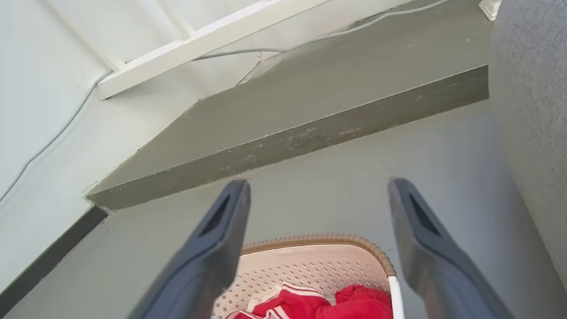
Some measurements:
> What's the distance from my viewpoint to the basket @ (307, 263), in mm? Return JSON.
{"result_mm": 422}
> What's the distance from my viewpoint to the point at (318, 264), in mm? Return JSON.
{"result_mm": 418}
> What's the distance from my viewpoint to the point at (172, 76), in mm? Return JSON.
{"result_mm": 900}
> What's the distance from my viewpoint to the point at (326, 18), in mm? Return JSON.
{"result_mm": 859}
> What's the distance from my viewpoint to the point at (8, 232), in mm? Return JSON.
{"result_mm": 799}
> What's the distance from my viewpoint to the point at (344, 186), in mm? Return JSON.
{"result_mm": 608}
